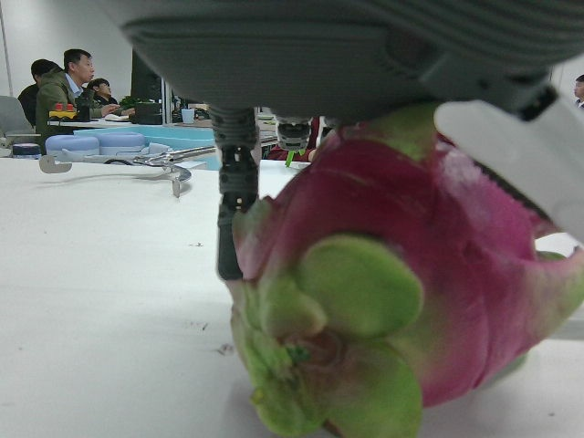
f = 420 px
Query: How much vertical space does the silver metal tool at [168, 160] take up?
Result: Its top is 2.6 cm up.
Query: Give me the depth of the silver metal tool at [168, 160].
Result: 57.6 cm or so.
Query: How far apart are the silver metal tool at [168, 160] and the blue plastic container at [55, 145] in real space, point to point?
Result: About 27.8 cm apart.
